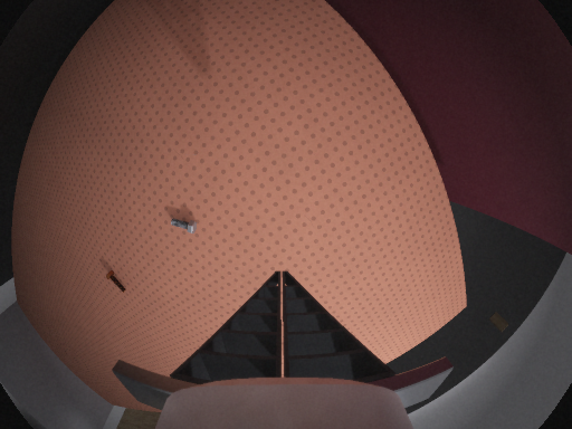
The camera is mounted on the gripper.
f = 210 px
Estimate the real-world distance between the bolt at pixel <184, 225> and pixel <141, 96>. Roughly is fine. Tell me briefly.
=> Roughly 15 cm.
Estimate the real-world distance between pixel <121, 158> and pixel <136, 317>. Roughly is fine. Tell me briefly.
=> Roughly 24 cm.
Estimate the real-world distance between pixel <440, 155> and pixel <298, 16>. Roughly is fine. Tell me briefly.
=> Roughly 54 cm.
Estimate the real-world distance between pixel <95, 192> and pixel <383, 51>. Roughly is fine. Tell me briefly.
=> Roughly 67 cm.
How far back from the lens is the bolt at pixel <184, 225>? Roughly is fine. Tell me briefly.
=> Approximately 19 cm.
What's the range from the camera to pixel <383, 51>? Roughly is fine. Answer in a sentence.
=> The depth is 38 cm.
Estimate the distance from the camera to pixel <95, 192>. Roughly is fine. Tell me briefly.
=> Looks like 19 cm.
